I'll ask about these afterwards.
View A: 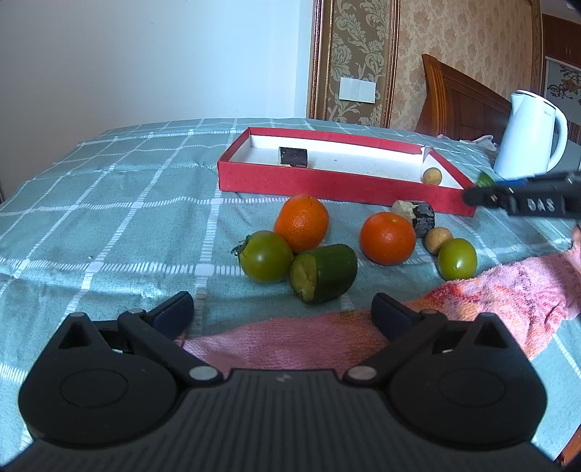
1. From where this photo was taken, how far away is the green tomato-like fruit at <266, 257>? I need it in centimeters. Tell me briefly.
Roughly 15.8 centimeters from the viewpoint.
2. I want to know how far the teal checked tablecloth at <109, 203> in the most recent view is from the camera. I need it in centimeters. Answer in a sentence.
It's roughly 25.0 centimeters from the lens.
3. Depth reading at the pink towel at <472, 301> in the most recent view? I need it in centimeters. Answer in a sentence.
The camera is 13.5 centimeters from the pink towel at <472, 301> in the most recent view.
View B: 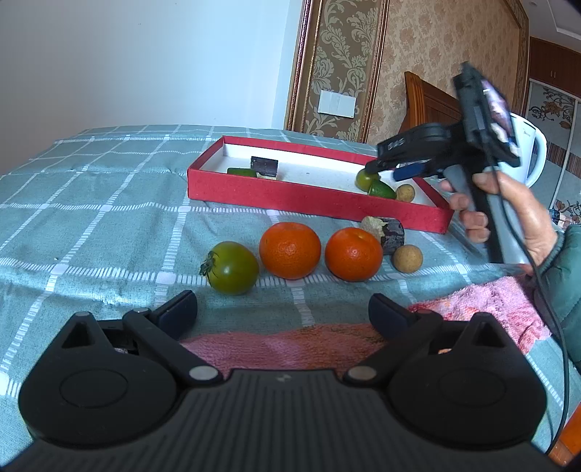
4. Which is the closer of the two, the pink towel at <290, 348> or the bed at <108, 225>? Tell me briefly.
Going with the pink towel.
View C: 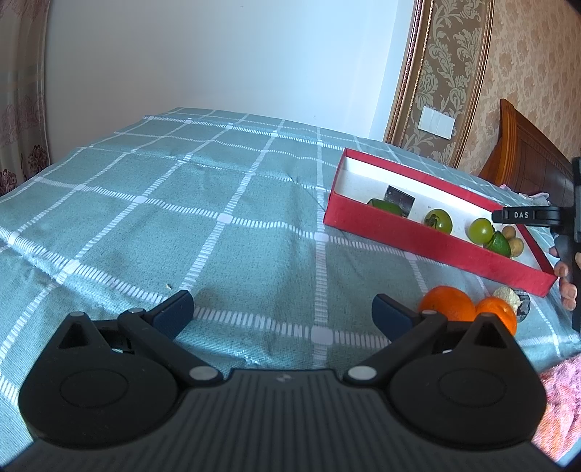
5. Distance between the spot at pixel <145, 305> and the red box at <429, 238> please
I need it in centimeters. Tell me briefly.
23.3 centimeters or so.
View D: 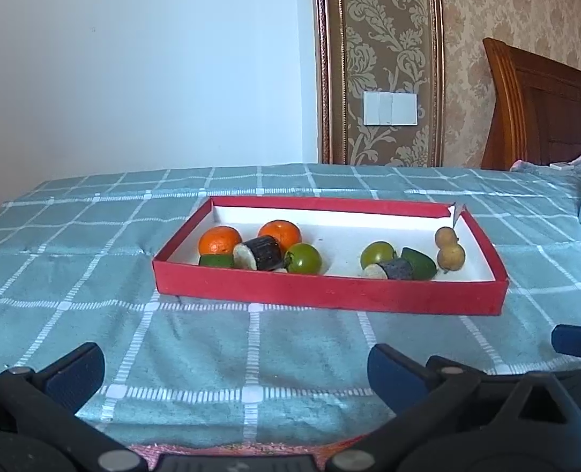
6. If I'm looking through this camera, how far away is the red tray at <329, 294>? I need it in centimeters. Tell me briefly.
Roughly 31.6 centimeters from the viewpoint.
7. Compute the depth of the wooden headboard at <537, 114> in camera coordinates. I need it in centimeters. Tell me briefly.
Looks like 112.3 centimeters.
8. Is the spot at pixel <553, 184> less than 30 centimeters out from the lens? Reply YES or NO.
NO
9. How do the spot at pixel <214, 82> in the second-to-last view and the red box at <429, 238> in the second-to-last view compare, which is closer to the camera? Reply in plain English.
The red box at <429, 238> in the second-to-last view, it seems.
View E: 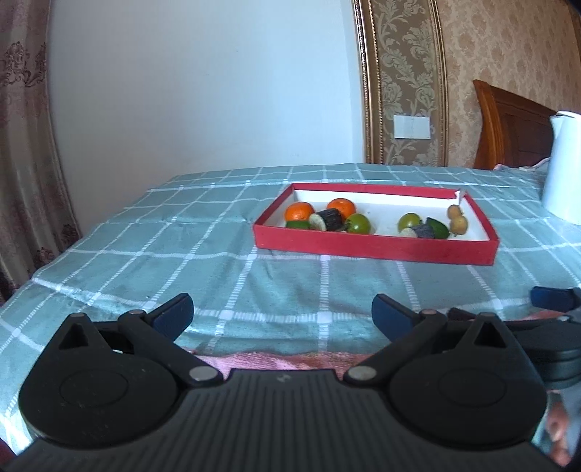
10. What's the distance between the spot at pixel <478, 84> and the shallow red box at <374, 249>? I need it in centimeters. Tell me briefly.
118.6 centimeters or so.
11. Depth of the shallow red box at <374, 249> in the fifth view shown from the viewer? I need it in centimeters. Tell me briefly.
About 29.3 centimeters.
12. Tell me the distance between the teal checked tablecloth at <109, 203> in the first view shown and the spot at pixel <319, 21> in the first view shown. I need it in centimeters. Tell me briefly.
About 85.5 centimeters apart.
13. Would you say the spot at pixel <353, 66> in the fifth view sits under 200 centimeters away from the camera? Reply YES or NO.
YES
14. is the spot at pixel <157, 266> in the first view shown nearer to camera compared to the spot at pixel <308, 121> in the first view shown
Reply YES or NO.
YES
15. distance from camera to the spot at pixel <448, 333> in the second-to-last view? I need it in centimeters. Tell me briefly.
Roughly 29.3 centimeters.
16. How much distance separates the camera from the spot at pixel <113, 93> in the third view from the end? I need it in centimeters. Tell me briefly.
Close to 66.8 centimeters.
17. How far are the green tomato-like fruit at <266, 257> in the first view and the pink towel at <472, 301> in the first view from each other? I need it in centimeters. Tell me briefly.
Best guess: 13.3 centimeters.
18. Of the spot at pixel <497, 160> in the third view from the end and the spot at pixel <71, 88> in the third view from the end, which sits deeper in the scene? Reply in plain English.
Probably the spot at pixel <497, 160> in the third view from the end.
